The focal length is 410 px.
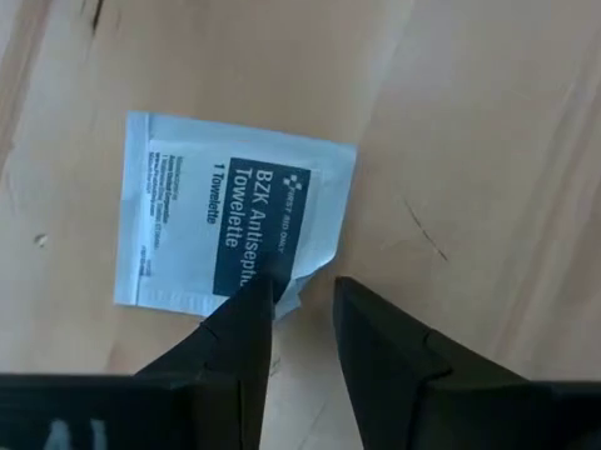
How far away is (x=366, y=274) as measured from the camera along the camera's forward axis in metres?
0.10

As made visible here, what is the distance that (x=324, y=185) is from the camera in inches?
3.97

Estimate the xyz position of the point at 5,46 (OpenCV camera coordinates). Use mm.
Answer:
(-73, -44, 95)

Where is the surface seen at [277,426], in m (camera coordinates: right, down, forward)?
(-0.006, 0.054, 0.107)

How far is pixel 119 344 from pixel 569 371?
4.61 inches

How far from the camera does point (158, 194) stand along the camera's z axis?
9.9 cm

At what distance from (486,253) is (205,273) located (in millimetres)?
71

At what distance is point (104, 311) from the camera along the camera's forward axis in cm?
10.3

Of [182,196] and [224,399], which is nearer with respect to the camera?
[224,399]

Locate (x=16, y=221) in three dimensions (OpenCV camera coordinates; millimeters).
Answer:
(-74, -1, 100)

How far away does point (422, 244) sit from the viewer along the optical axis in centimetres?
10.3

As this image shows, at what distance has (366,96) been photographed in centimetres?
9.9

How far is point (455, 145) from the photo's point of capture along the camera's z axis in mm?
101

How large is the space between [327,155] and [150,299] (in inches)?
2.29

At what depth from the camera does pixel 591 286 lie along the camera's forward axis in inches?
4.15

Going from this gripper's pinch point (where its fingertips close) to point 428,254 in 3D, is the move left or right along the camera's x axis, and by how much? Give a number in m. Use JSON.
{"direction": "right", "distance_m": 0.029}

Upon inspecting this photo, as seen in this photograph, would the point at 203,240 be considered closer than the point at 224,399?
No

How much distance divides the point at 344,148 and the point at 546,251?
57mm

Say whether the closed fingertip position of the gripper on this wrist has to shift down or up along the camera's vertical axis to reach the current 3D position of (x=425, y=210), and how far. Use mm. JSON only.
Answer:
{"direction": "up", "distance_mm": 24}

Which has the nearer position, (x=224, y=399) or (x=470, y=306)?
(x=224, y=399)

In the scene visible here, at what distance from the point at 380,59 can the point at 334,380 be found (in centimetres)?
8.1

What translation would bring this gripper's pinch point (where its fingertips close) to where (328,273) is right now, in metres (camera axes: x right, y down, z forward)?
(0.004, -0.008, -0.006)

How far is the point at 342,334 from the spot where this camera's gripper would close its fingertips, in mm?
18

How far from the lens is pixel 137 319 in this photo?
0.339 feet
